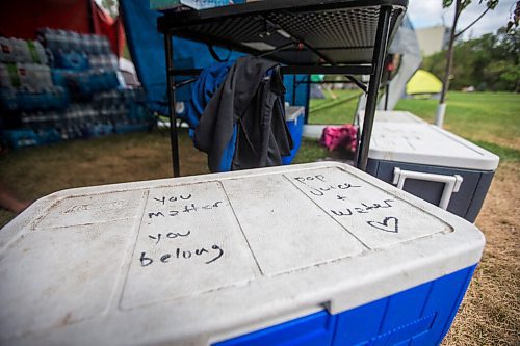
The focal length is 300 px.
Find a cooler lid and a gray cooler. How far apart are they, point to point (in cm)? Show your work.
Cooler lid: at (427, 147), depth ≈ 101.7 cm
Gray cooler: at (433, 165), depth ≈ 93.9 cm
Gap across the image ≈ 7.1 cm
Depth gap = 101.7 − 93.9 = 7.8 cm
Total distance = √(gap across the image² + depth gap²) = √(7.1² + 7.8²) = 10.5 cm
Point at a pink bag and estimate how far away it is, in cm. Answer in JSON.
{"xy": [340, 137], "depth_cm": 242.5}
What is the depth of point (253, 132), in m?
1.00
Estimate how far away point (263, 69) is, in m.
0.92
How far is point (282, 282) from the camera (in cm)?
46.0
